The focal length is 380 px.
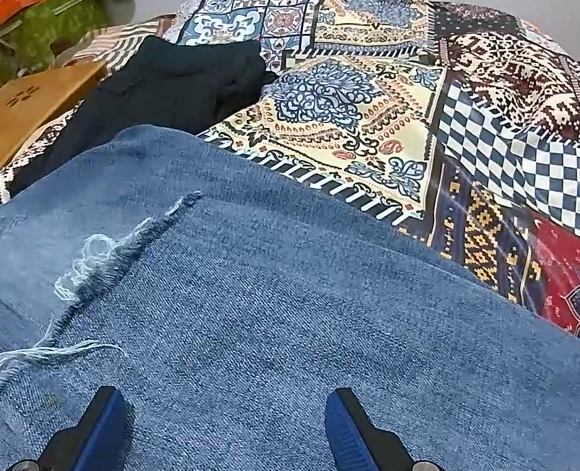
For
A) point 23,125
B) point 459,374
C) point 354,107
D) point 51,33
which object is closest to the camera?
point 459,374

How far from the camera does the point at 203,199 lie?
0.181 m

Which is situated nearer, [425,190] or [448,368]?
[448,368]

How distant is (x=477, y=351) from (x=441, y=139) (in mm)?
192

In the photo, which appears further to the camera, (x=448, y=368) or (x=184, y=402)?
(x=448, y=368)

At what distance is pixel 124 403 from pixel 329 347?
0.072 m

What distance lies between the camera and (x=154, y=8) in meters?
1.349

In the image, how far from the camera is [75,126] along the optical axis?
0.343 m

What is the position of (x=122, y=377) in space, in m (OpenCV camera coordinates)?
(-0.055, 0.047, 0.112)

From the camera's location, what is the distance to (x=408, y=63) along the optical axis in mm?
342

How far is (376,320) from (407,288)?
23 mm

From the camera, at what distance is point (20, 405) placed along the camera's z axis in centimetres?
9.8

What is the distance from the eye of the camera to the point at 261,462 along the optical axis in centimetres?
9.5

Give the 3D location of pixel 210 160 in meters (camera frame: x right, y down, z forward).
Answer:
(-0.042, -0.042, 0.205)

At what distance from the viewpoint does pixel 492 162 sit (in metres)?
0.296

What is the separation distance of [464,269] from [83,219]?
0.198 metres

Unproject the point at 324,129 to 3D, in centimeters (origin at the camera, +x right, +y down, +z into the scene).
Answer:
(2.6, -7.7, 27.1)

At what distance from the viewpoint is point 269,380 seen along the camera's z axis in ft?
0.389

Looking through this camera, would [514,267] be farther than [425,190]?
No

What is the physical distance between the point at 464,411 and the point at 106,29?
1146 millimetres

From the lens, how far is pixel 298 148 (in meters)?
0.243

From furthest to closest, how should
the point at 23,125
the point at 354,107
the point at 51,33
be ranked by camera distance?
the point at 51,33
the point at 23,125
the point at 354,107

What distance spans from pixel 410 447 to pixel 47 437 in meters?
0.120
